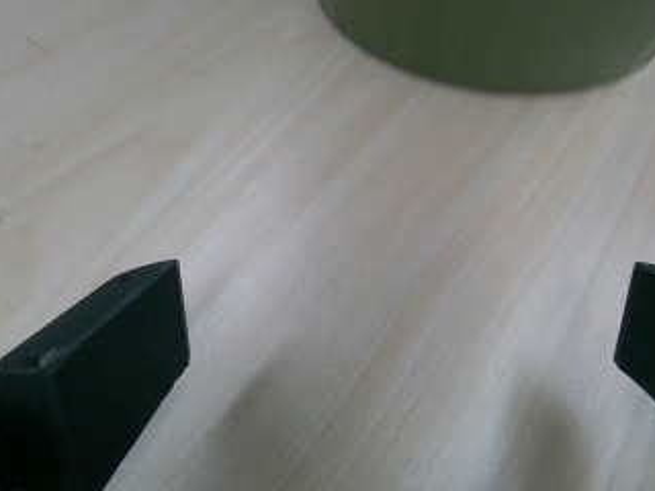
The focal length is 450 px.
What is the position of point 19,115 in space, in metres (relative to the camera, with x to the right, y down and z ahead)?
(-0.112, -0.048, 0.171)

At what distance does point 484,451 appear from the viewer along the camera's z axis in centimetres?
10.3

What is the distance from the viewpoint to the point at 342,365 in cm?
11.6

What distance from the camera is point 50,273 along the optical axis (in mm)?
136

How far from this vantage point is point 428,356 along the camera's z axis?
0.115m

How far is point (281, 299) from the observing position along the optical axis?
0.415 feet

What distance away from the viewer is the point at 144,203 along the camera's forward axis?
147 millimetres

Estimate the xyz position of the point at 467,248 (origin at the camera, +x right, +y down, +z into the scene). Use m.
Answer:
(0.042, 0.001, 0.131)

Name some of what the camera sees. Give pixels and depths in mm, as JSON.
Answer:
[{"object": "bin", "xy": [500, 41], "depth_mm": 142}]

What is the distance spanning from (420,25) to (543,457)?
5.33 inches

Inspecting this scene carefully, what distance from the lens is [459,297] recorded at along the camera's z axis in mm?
123

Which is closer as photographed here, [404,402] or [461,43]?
[404,402]

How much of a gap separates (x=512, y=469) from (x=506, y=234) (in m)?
0.065

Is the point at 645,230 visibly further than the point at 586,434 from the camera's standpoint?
Yes

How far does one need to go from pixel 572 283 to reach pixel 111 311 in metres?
0.116

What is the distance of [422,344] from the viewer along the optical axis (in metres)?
0.117

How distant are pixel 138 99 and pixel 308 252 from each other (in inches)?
3.73

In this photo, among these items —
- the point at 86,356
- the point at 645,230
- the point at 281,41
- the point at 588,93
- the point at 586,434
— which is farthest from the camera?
the point at 281,41
